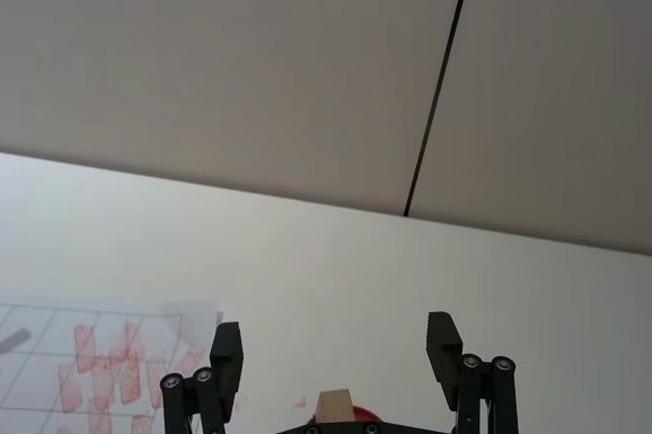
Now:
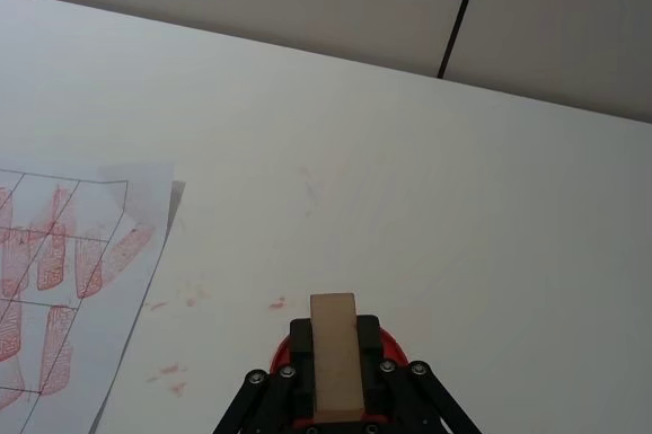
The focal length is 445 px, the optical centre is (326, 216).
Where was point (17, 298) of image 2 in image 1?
[107, 411]
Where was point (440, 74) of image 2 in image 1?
[406, 213]
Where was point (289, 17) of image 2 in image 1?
[288, 175]
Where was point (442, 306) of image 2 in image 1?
[423, 396]
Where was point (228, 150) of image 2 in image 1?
[253, 285]
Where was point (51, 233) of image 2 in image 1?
[127, 359]
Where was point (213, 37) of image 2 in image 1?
[232, 194]
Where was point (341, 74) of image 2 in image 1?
[331, 219]
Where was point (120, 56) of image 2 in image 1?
[162, 214]
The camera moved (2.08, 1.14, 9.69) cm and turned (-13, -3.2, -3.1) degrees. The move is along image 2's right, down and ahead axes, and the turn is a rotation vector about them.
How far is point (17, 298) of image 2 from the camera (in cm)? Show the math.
Same point in image 1: (107, 411)
Lens distortion: small
Without the rotation = (107, 411) rotated by (13, 3.2, 3.1) degrees = (143, 286)
Parallax in x = 143 - 17 = 126 px
Pixels from centre = 143 - 326 = -183 px
Depth = (focal length * move right - pixels from centre * move ahead) / parallax = (445 * 2.08 - (-183) * 9.69) / 126 = (925.6 - (-1773.27)) / 126 = 2698.87 / 126 = 21.4 cm
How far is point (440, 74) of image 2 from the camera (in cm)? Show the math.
Same point in image 1: (406, 213)
Lens distortion: small
Without the rotation = (406, 213) rotated by (13, 3.2, 3.1) degrees = (437, 115)
Parallax in y = 115 - 74 = 41 px
Pixels from centre = 115 - 216 = -101 px
Depth = (focal length * move down - pixels from centre * move ahead) / parallax = (445 * 1.14 - (-101) * 9.69) / 41 = (507.3 - (-978.69)) / 41 = 1485.99 / 41 = 36.2 cm
